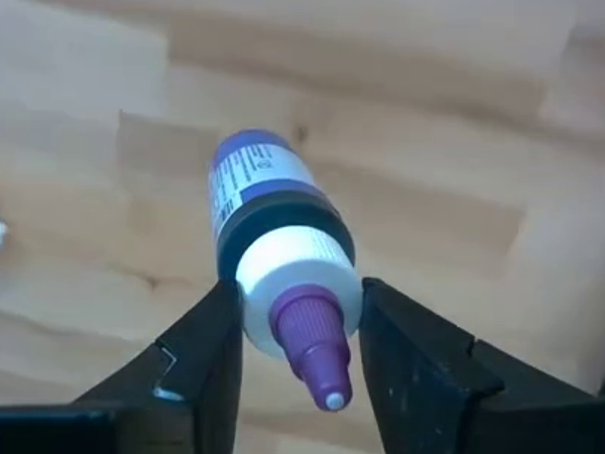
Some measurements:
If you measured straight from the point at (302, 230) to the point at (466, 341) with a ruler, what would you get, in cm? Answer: 4.4 cm
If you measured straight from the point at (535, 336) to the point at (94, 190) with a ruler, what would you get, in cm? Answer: 26.1 cm
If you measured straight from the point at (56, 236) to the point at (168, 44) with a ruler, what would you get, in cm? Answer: 12.4 cm
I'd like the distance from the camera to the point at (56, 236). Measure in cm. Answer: 26.5 cm
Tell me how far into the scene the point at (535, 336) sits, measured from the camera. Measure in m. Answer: 0.289 m
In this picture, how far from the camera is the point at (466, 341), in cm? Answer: 7.7 cm
